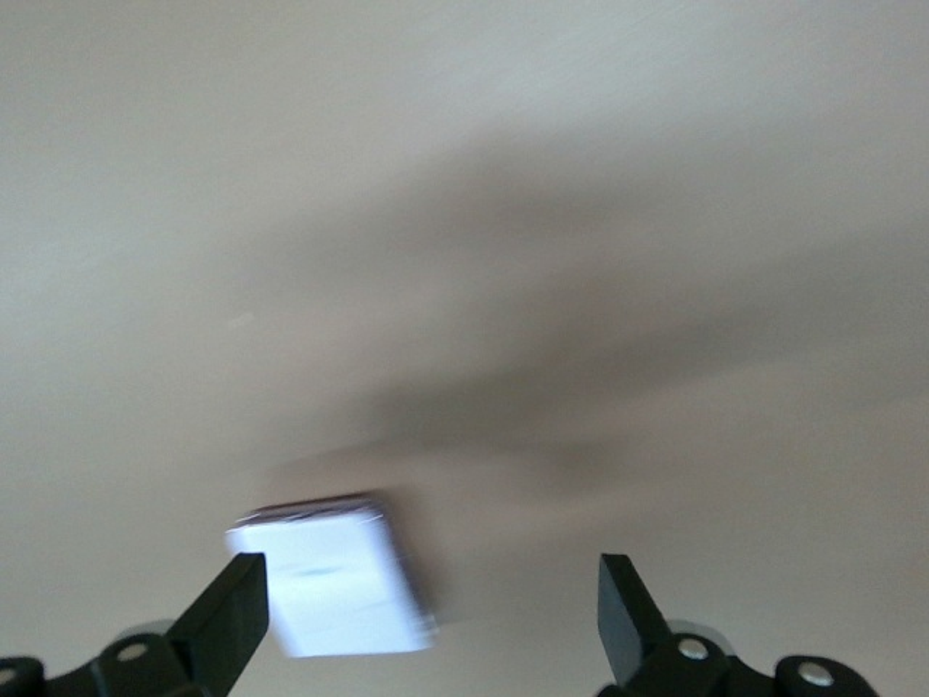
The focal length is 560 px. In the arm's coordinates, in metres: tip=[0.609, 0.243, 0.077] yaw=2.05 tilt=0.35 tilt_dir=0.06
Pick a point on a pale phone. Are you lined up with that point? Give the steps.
Pale phone: pixel (338, 593)
Spot straight below the gripper: (472, 421)
Gap right in the image ≈ -0.064 m
Gap up in the image ≈ -0.086 m
Image right, in the arm's axes = (cos(yaw), sin(yaw)) = (cos(2.05), sin(2.05)) = (-0.461, 0.887)
Image up, in the arm's axes = (-sin(yaw), cos(yaw)) = (-0.887, -0.461)
Move = gap right * image right + gap up * image up = -0.064 * (-0.461, 0.887) + (-0.086) * (-0.887, -0.461) = (0.106, -0.017) m
Goal = tip + move = (0.609, 0.243) + (0.106, -0.017) = (0.715, 0.226) m
Distance to move = sqrt(0.106^2 + (-0.017)^2) = 0.107 m
Lined up (within 0.02 m)? 0.107 >= 0.02, so no
